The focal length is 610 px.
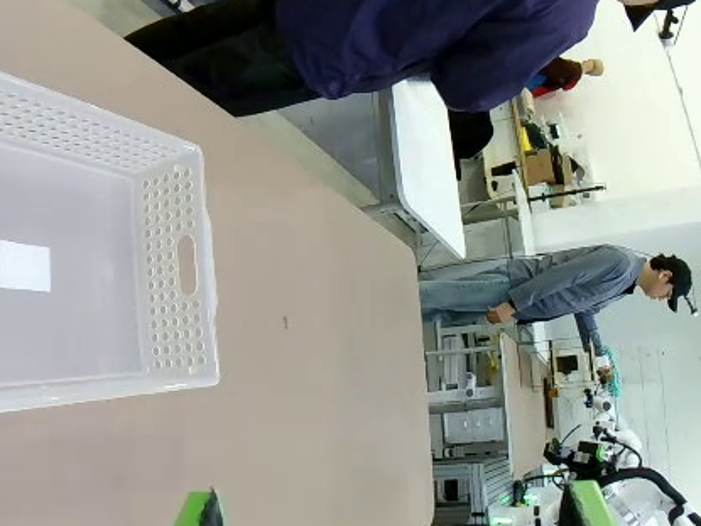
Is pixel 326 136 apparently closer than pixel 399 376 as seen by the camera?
No

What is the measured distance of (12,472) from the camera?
368 mm

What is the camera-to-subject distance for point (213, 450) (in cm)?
58.1

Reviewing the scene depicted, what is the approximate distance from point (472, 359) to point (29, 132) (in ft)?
10.794

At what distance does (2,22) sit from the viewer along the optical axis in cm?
41.6

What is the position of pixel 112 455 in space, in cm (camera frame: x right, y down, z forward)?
(-19.7, 15.5, 45.9)

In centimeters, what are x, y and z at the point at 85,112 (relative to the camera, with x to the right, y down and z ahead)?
(-19.3, -11.2, 40.9)

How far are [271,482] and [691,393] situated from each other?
168.12 inches

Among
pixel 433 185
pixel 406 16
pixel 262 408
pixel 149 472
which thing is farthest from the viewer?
pixel 433 185

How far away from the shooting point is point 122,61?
0.546m

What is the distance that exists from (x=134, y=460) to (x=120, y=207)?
0.223 metres

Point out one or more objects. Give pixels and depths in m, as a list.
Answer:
- small white label [24,264]: 0.418 m

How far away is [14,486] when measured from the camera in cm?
36.6

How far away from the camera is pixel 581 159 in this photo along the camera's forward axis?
4.411m

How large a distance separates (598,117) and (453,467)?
2.956 meters

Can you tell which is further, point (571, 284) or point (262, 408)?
point (571, 284)

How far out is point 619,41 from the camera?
4.246 meters

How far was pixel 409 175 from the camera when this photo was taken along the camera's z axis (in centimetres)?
144.1
